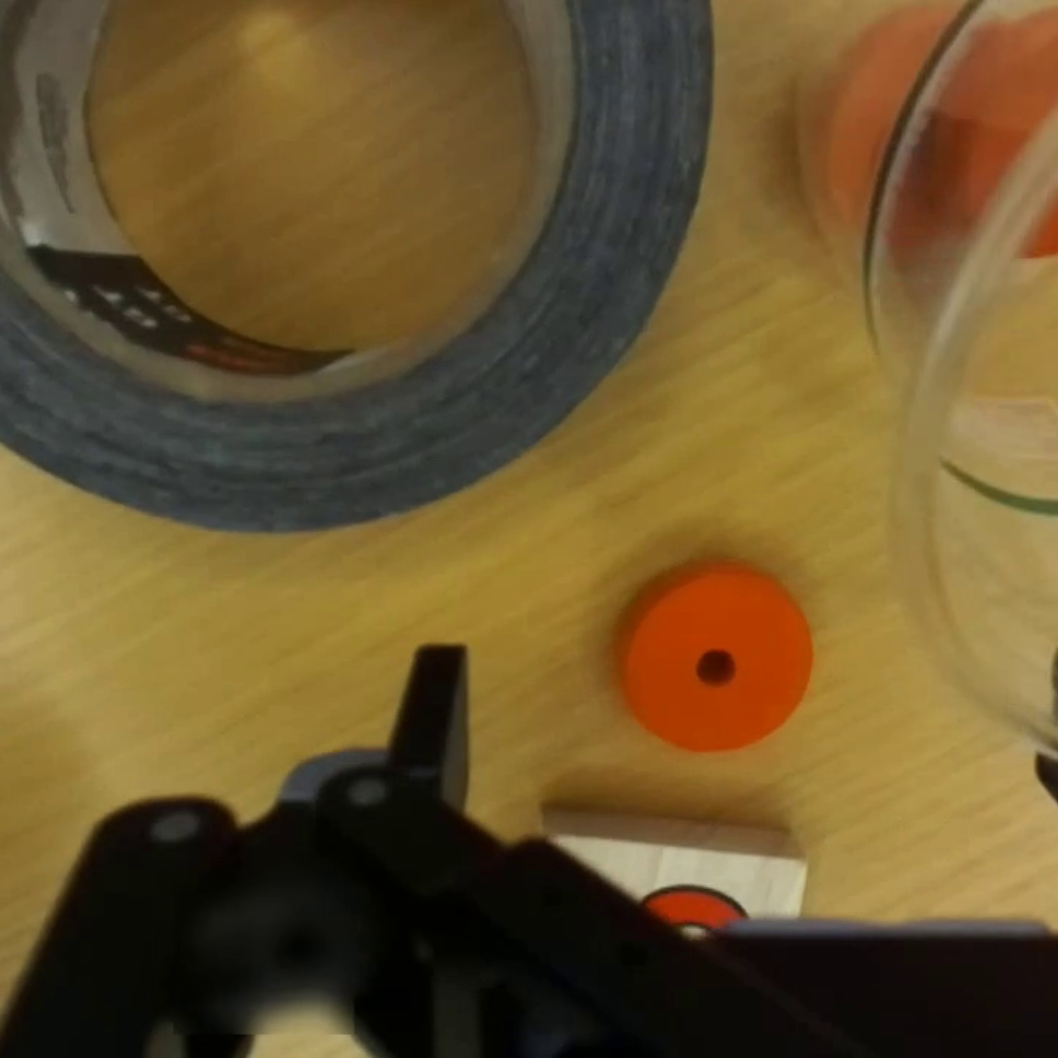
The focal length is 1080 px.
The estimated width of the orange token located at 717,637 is 0.04 m.
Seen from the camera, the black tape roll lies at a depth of 0.15 m.
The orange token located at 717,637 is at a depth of 0.20 m.
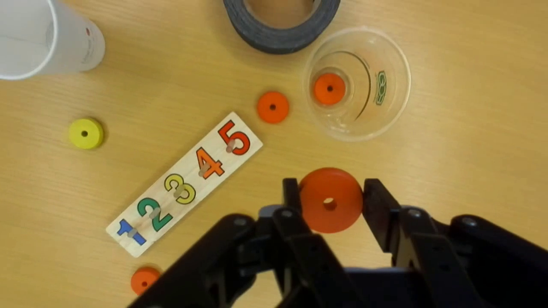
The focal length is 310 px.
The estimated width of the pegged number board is 0.05 m.
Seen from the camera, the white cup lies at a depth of 0.28 m.
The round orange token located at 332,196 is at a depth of 0.17 m.
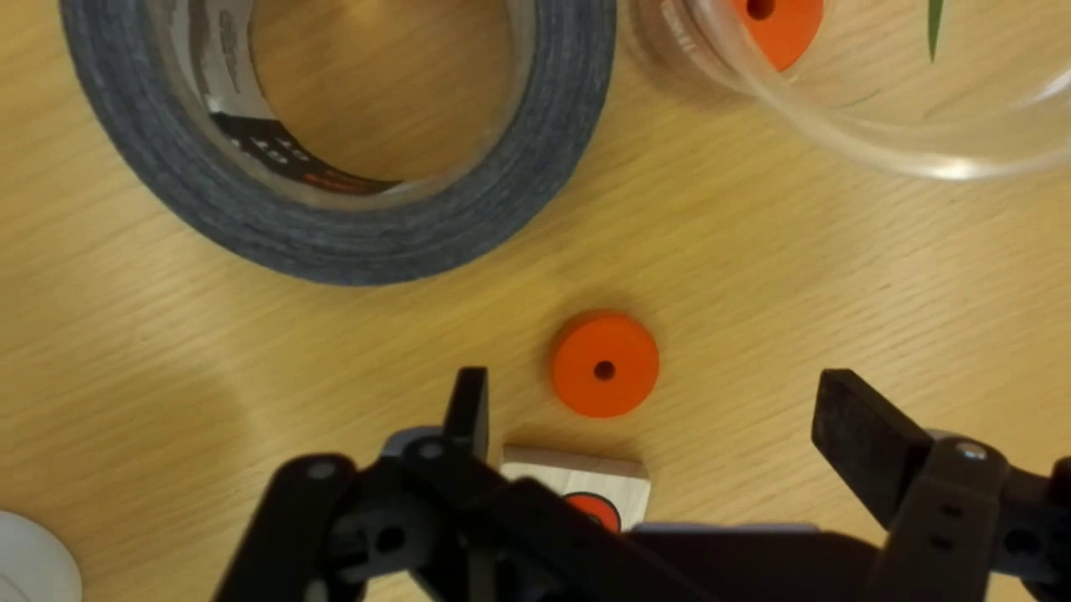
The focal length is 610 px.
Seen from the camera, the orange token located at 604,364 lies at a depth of 0.21 m.
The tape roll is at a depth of 0.15 m.
